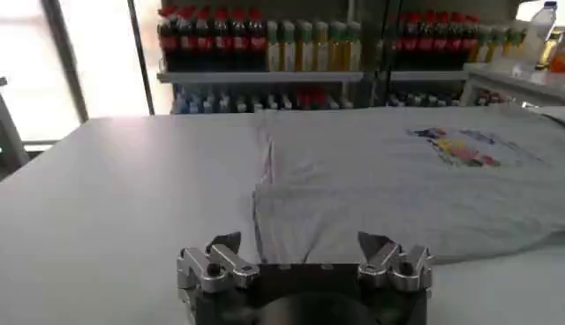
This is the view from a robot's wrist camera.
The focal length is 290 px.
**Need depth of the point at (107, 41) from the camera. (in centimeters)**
That's 170.9 centimeters.

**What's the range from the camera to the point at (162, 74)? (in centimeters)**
Looks like 120.4 centimeters.

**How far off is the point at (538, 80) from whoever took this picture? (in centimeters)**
93.0 centimeters from the camera.

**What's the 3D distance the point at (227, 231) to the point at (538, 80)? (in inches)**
roughly 45.1 inches

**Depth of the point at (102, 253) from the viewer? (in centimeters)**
It's roughly 24.4 centimeters from the lens.

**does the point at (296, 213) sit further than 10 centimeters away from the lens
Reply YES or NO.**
YES

